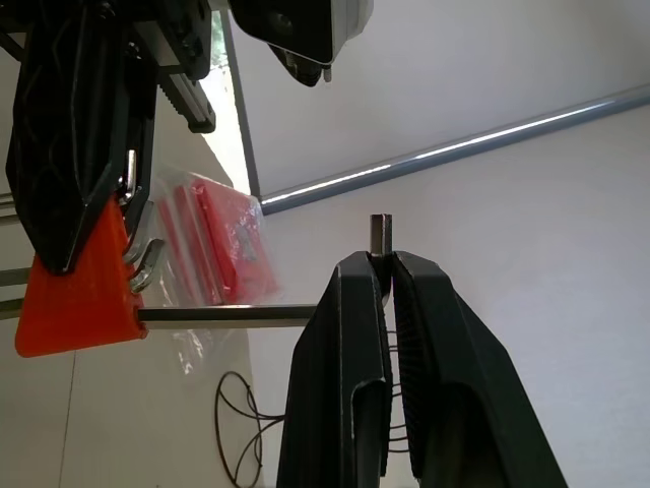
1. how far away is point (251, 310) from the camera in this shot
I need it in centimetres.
10.7 cm
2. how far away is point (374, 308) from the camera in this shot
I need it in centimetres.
7.0 cm
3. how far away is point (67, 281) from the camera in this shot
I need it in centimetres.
9.9 cm
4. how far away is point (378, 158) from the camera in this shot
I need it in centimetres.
95.4 cm
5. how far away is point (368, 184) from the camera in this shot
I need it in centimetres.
93.2 cm
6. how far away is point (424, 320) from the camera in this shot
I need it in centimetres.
6.8 cm
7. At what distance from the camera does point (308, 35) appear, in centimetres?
11.9 cm
